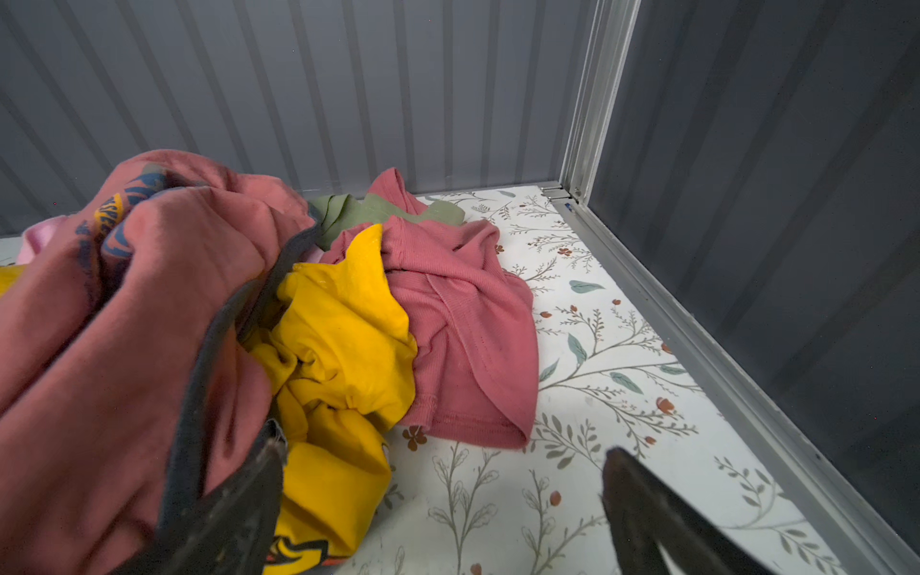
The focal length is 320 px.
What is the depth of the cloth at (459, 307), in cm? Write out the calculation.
True size ~ 17.2 cm
Opposite edges: (452, 226), (472, 443)
Size in pixels = sqrt((472 - 452)**2 + (443 - 226)**2) = 218 px
Distance = focal length * true size / size in pixels = 320 * 17.2 / 218 = 25.2 cm
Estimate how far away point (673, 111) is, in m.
0.34
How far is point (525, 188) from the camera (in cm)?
46.9
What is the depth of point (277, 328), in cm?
21.1
